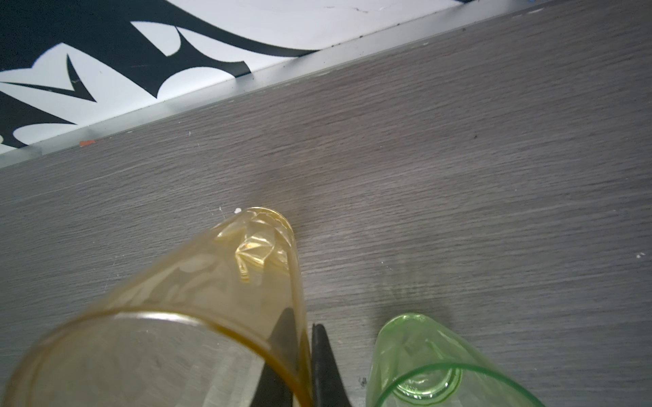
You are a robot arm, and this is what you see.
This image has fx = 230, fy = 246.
<question>does the camera sit more than 3 inches from the spot at pixel 552,210
Write 1 for yes and 0 for no.</question>
<answer>1</answer>
<question>What's the depth to the spot at pixel 179,27? Reply in plain English.</question>
<answer>Roughly 7.5 inches from the viewpoint.</answer>
<question>How much distance lies between the spot at pixel 538,167 and the spot at pixel 571,203, point to point? Reply in plain English.</question>
<answer>Looks like 1.3 inches.</answer>
<question>Give an estimate of the distance between the spot at pixel 188,171 and the spot at pixel 179,27. Reply in plain English.</question>
<answer>Around 4.7 inches.</answer>
<question>From where the camera sits, does the spot at pixel 538,167 lie nearer than the spot at pixel 181,208? Write 1 for yes and 0 for no.</question>
<answer>1</answer>
<question>Camera distance of the spot at pixel 383,295? Reply in plain English.</question>
<answer>Estimated at 7.5 inches.</answer>
<question>Figure out whether the spot at pixel 571,203 or the spot at pixel 188,171 is nearer the camera. Reply in plain English.</question>
<answer>The spot at pixel 571,203, I think.</answer>
